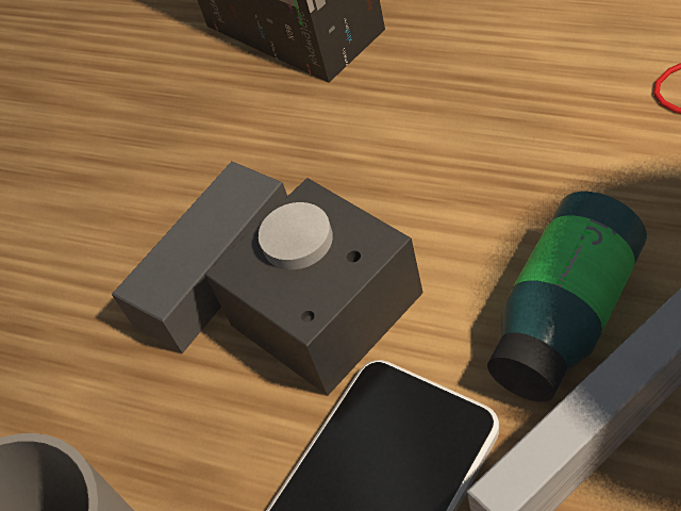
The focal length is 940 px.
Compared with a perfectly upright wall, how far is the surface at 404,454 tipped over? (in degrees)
approximately 90°

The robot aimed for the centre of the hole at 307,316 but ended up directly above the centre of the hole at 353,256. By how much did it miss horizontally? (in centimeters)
approximately 3.5 cm

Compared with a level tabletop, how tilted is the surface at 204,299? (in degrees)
approximately 90°

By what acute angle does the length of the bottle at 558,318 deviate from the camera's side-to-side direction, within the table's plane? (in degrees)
approximately 59°

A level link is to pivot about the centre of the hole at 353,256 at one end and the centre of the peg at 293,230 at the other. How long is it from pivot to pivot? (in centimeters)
approximately 2.8 cm

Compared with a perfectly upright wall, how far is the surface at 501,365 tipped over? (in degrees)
approximately 0°

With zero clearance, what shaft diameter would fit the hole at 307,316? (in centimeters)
approximately 0.6 cm

